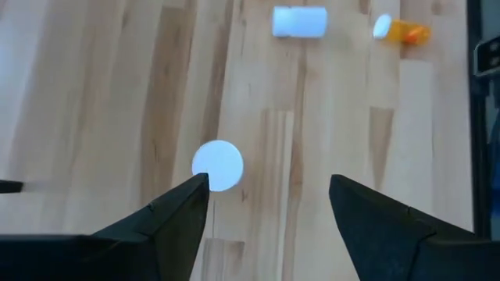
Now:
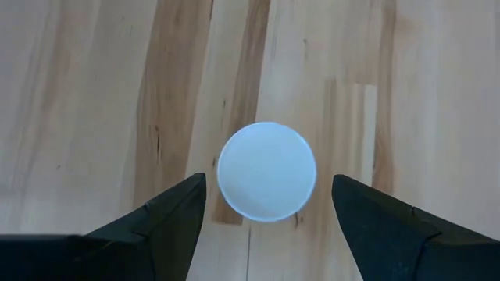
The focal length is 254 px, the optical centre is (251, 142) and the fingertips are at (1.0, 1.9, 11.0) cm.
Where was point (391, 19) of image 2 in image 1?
[303, 69]
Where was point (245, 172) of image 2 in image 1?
[207, 166]
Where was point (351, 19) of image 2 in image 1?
[278, 69]
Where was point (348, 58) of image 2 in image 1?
[276, 94]
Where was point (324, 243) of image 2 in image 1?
[260, 210]
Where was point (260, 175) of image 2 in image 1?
[215, 167]
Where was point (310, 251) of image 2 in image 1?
[251, 215]
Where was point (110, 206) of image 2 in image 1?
[124, 195]
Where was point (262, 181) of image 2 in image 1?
[215, 170]
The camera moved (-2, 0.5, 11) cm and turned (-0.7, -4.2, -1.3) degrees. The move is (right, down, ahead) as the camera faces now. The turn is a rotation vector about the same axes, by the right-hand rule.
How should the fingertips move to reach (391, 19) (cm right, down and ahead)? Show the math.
Same point in image 1: (303, 69)
Lens distortion: small
Corrected for the turn = (303, 69) rotated by (0.7, 4.2, 1.3) degrees = (325, 66)
Shift in x = 325 - 391 = -66 px
Pixels from centre = 325 - 251 = 74 px
Depth = (focal length × move right - pixels from centre × move ahead) / shift = (254 × (-2) - 74 × 11) / (-66) = (-508 - 814) / (-66) = -1322 / (-66) = 20.0 cm
Right of the camera ≈ 11.2 cm
Down from the camera ≈ -9.8 cm
From the fingertips = (right, down, depth) - fingertips = (11.2, -9.8, 20.0) - (1.0, 1.9, 11.0) = (10.2, -11.7, 9.0) cm
Would the fingertips close on that exact spot? no
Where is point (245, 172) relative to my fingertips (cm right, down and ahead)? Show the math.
Same point in image 1: (207, 166)
Lens distortion: small
Corrected for the turn = (207, 166) rotated by (0.7, 4.2, 1.3) degrees = (226, 162)
Shift in x = 226 - 245 = -19 px
Pixels from centre = 226 - 251 = -25 px
Depth = (focal length × move right - pixels from centre × move ahead) / shift = (254 × (-2) - (-25) × 11) / (-19) = (-508 - (-275)) / (-19) = -233 / (-19) = 12.3 cm
Right of the camera = (x - centre x) × depth / focal length = (245 - 251) × 12.3 / 254 = -0.3 cm
Down from the camera = (y - centre y) × depth / focal length = (172 - 142) × 12.3 / 254 = 1.5 cm
From the fingertips = (right, down, depth) - fingertips = (-0.3, 1.5, 12.3) - (1.0, 1.9, 11.0) = (-1.3, -0.4, 1.3) cm
Would the fingertips close on that exact spot? maybe
